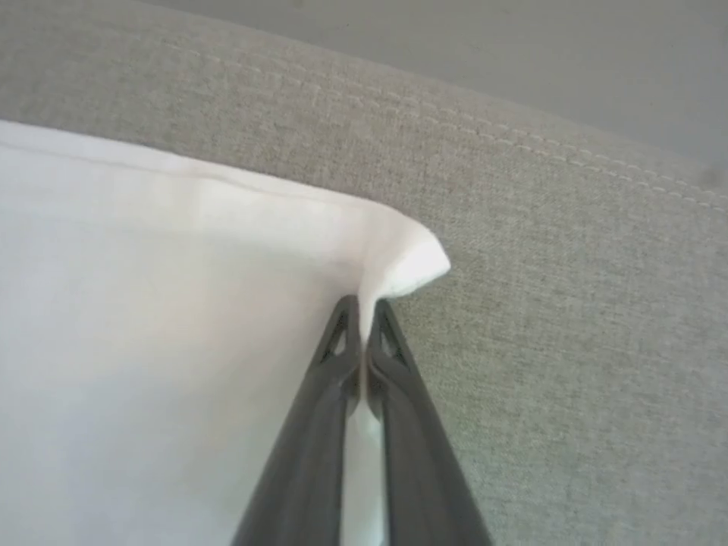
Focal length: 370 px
**Question:** What distance is the point at 599,321 from the camera at?
**Answer:** 126 mm

**Question:** What distance is the point at 630,344 from the camera at?
**Answer:** 127 mm

**Question:** What distance is the point at 691,259 from the camera at?
**Answer:** 131 mm

**Question:** What distance is the point at 673,405 from the camera at?
**Answer:** 126 mm

**Question:** What distance is the point at 707,367 from the camera at?
**Answer:** 130 mm

**Question:** What distance is the point at 70,73 from the camera at?
**Answer:** 114 mm

**Question:** Estimate the distance between the camera and the point at 643,447.
**Answer:** 123 mm

**Question:** how far between the point at 70,73 and the point at 673,405
**Answer:** 228 mm

